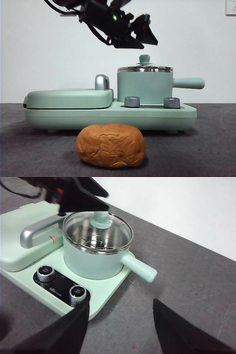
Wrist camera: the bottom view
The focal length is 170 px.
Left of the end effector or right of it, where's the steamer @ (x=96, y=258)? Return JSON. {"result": "left"}
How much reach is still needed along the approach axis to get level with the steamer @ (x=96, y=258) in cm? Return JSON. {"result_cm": 21.7}
